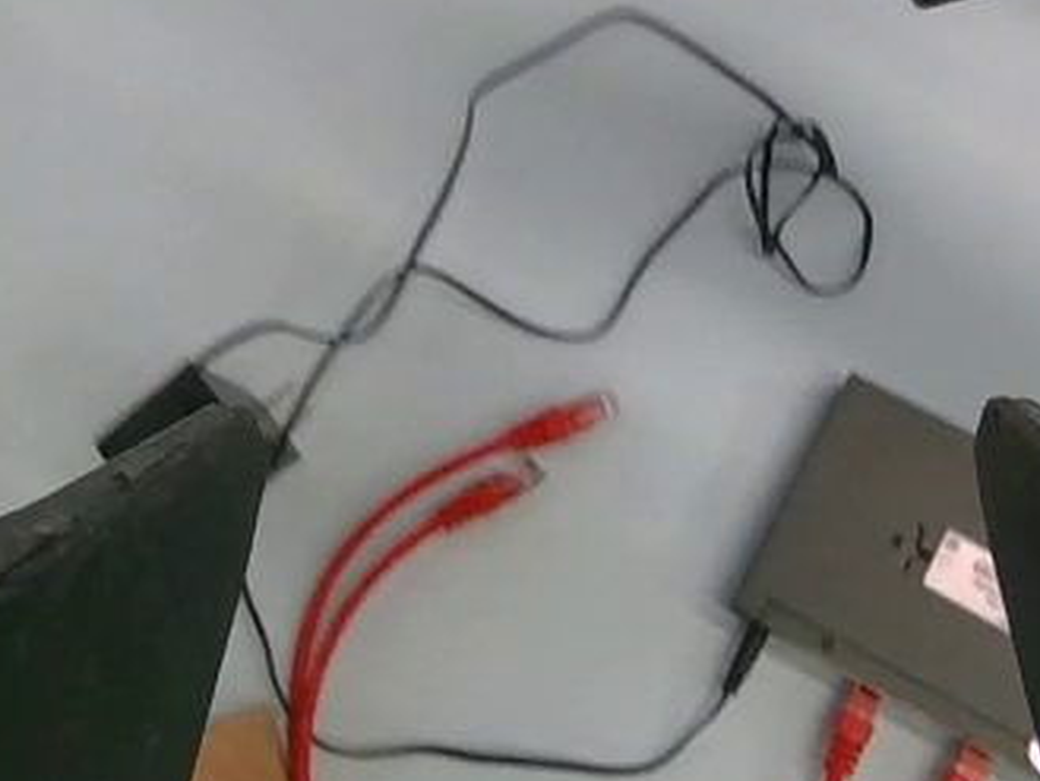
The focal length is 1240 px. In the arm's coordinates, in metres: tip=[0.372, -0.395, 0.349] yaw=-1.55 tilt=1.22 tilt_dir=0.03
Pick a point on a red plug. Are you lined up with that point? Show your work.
Red plug: pixel (968, 776)
Spot straight below the gripper: (641, 604)
Error right in the picture ≈ 0.115 m
Error up in the picture ≈ -0.061 m
Picture right, in the arm's axes = (cos(yaw), sin(yaw)) = (cos(-1.55), sin(-1.55)) = (0.021, -1.000)
Picture up, in the arm's axes = (-sin(yaw), cos(yaw)) = (1.000, 0.021)
Move = error right × picture right + error up × picture up = 0.115 × (0.021, -1.000) + (-0.061) × (1.000, 0.021) = (-0.059, -0.116) m
Goal = tip + move = (0.372, -0.395) + (-0.059, -0.116) = (0.313, -0.511) m
Length of the move = √((-0.059)² + (-0.116)²) = 0.130 m
Lined up (within 0.02 m)? 0.130 ≥ 0.02, so no
